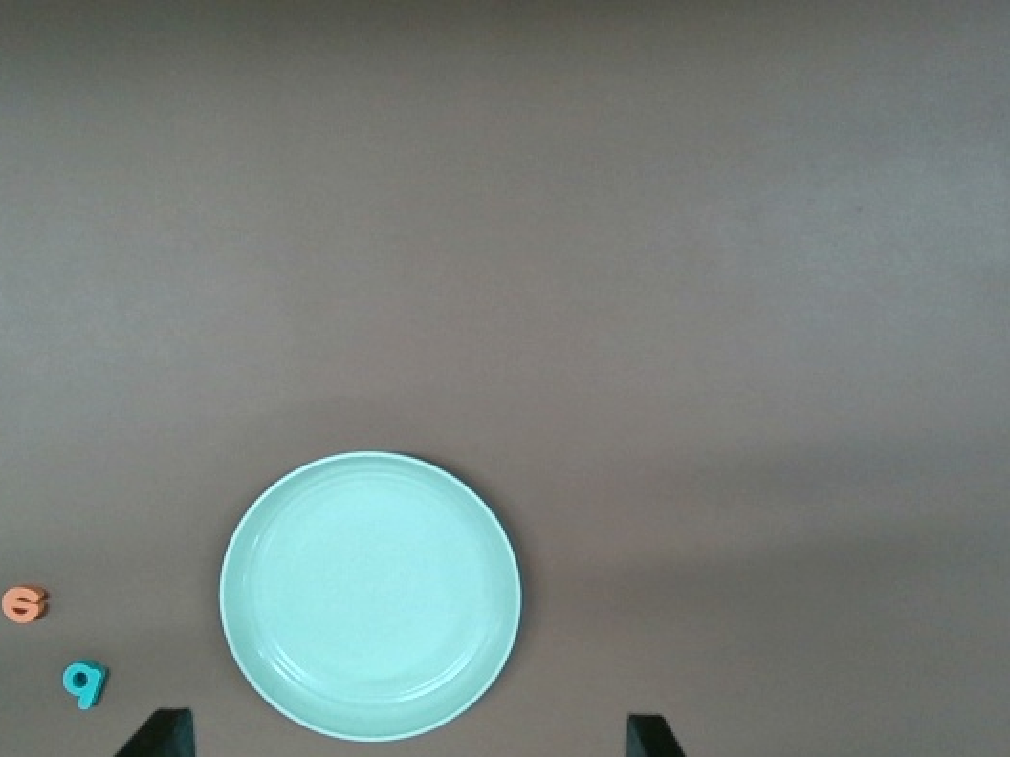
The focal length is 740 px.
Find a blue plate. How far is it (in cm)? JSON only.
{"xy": [370, 591], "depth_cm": 50.7}
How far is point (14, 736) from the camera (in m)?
0.53
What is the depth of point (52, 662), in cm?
52.1
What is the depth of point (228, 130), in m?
0.47
